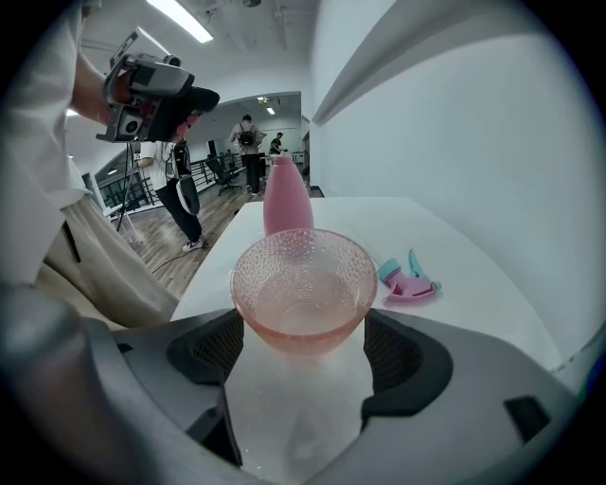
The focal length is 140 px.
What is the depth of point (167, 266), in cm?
131.9
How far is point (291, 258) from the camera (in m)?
0.118
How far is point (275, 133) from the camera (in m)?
4.420
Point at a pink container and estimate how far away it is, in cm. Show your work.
Location: (287, 206)
Edges: (264, 197), (306, 190)
Span in the image = sqrt((306 - 264)^2 + (197 - 190)^2) = 43 px
Real span: about 6.2 cm
Distance from the camera = focal length * real span / span in the image = 140 * 6.2 / 43 = 20.2 cm
